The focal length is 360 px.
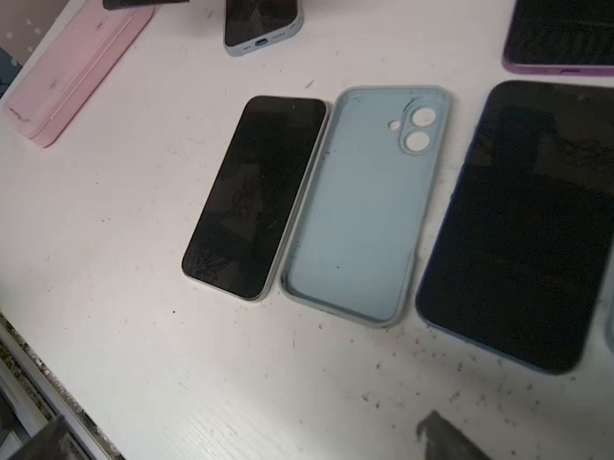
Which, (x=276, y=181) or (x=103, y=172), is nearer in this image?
(x=276, y=181)

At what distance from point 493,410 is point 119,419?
223mm

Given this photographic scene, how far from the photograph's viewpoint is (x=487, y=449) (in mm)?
185

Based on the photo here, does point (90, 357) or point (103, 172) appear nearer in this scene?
point (90, 357)

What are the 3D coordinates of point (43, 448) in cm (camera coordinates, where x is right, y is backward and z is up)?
(-6.1, -7.4, -4.7)

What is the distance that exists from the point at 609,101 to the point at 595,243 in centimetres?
7.6

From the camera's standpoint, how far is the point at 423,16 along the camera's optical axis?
0.947ft

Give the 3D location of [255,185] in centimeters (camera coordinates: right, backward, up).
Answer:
(-4.0, -26.2, 3.0)

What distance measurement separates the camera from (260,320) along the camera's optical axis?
234 millimetres

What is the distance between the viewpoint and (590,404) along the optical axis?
7.22 inches

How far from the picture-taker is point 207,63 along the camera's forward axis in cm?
33.9

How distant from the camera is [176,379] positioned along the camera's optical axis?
232mm

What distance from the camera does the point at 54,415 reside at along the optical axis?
0.814 feet

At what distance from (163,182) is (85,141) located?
12.9cm

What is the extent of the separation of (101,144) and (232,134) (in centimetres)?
15.1

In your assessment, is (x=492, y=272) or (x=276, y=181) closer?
(x=492, y=272)

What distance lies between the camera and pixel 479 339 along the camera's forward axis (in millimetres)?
196

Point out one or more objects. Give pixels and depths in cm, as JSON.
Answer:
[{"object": "pale blue phone case", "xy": [261, 40], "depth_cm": 32.0}, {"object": "pink case", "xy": [79, 76], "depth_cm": 35.5}, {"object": "metal rail", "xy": [33, 364], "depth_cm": 27.2}]
